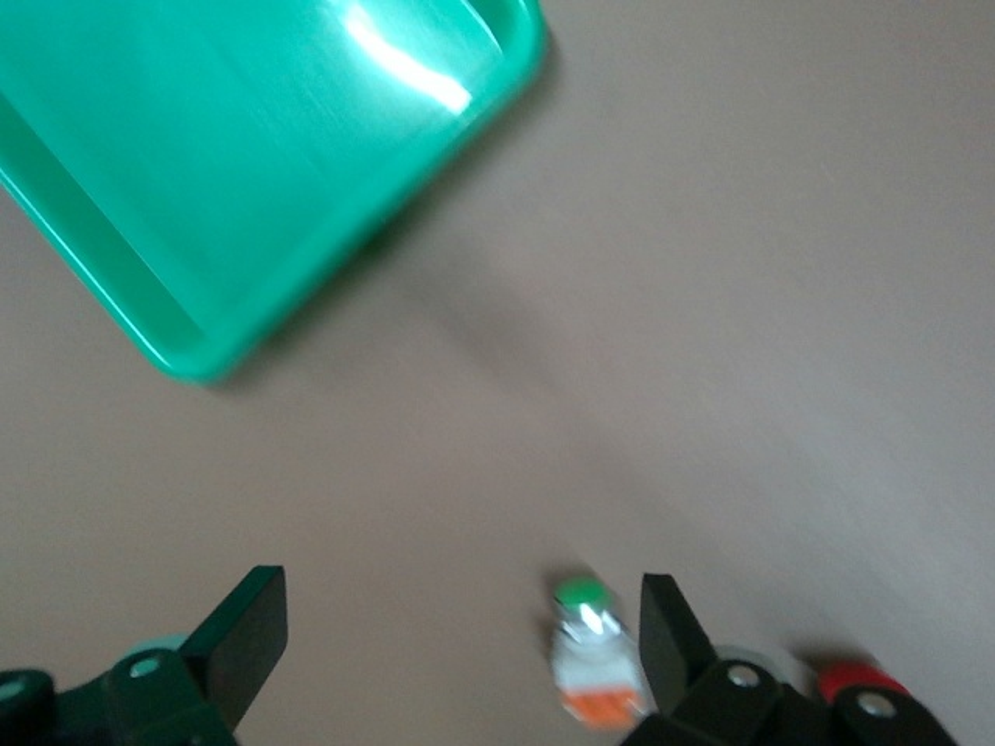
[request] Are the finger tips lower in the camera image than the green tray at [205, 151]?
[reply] Yes
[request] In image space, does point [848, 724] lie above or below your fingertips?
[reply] Below
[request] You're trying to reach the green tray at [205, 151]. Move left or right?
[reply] Left
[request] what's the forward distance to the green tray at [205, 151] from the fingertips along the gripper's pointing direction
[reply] 15.5 centimetres
